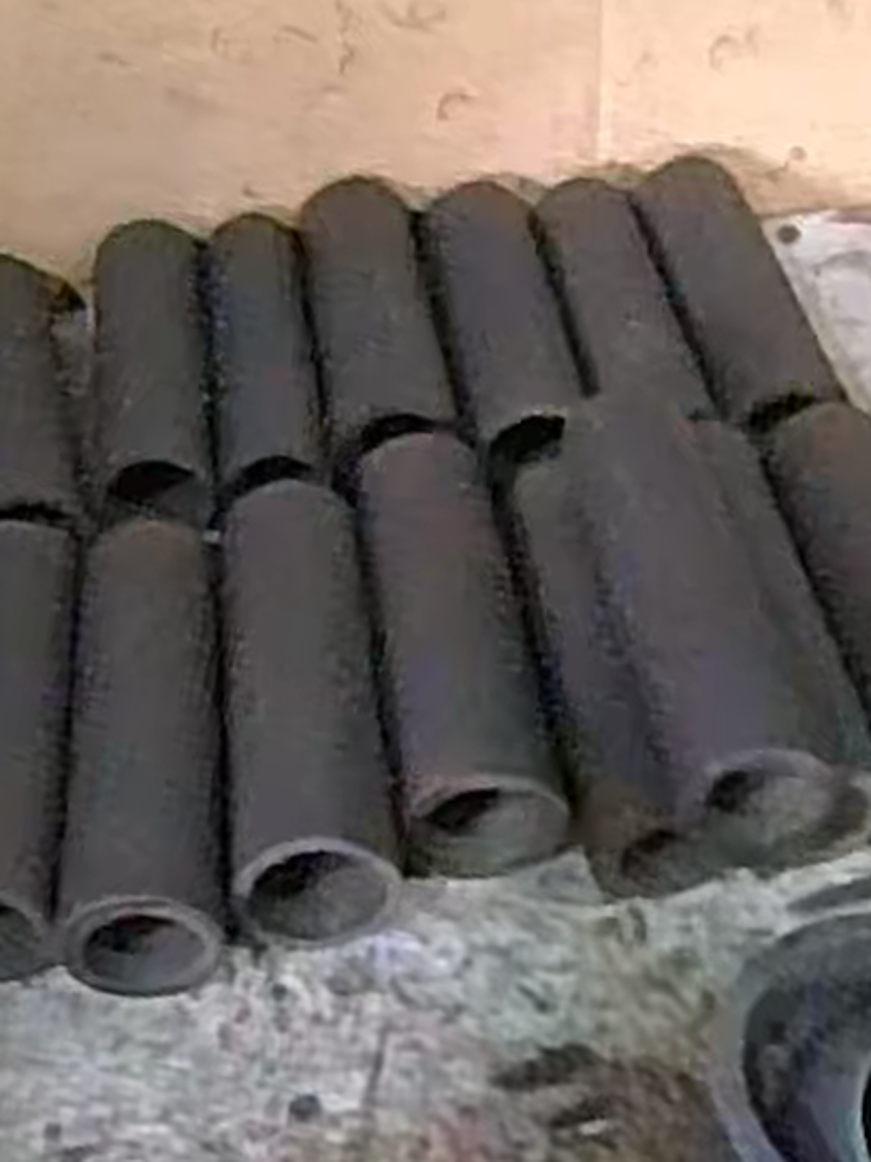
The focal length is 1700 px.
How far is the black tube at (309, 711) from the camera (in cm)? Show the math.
Edge pixels: (300, 480), (315, 943)
True size ≈ 17.1 cm
Apparent size = √((315 − 300)² + (943 − 480)²) = 463 px
Distance from the camera = focal length × true size ÷ apparent size = 1700 × 17.1 ÷ 463 = 62.8 cm
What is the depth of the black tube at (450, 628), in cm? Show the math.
Edge pixels: (390, 438), (501, 875)
True size ≈ 17.0 cm
Apparent size = √((501 − 390)² + (875 − 438)²) = 451 px
Distance from the camera = focal length × true size ÷ apparent size = 1700 × 17.0 ÷ 451 = 64.1 cm
